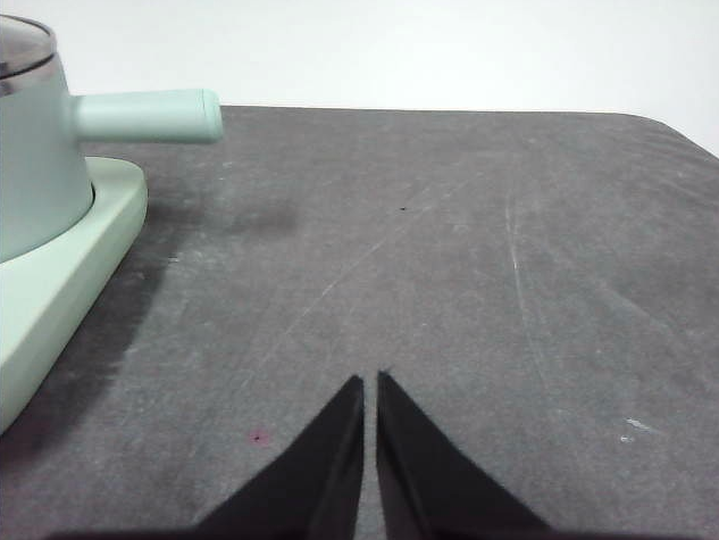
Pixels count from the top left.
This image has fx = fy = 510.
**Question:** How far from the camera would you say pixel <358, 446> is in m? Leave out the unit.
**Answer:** 0.105

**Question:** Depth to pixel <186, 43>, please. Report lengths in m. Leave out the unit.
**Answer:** 0.638

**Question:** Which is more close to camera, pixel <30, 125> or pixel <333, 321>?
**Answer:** pixel <30, 125>

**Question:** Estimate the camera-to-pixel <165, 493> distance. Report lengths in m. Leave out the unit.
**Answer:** 0.224

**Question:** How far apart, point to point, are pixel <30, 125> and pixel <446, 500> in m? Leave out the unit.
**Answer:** 0.277

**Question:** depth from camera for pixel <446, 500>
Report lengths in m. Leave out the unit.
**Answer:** 0.072

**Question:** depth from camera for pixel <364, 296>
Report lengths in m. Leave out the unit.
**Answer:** 0.344

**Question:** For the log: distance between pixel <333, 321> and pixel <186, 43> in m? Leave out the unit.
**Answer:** 0.485

